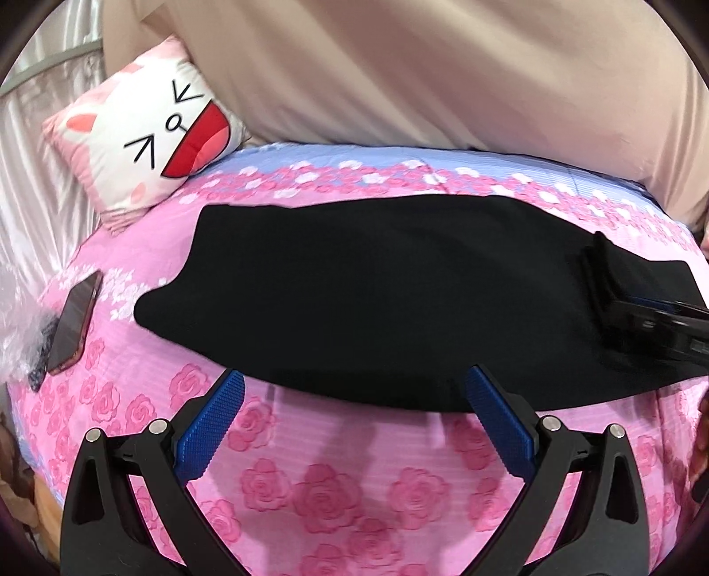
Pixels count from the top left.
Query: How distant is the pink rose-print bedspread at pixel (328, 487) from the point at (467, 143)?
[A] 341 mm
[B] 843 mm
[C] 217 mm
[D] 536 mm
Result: D
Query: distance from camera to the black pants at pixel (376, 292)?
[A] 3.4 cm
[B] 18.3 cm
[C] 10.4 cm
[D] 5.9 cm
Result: B
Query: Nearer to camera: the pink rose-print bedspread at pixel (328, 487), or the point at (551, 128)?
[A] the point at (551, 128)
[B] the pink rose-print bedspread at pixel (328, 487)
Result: B
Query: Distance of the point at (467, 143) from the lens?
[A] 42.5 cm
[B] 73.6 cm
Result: A
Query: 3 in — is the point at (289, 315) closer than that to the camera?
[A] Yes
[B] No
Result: B
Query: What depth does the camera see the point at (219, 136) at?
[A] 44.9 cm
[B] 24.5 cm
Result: A
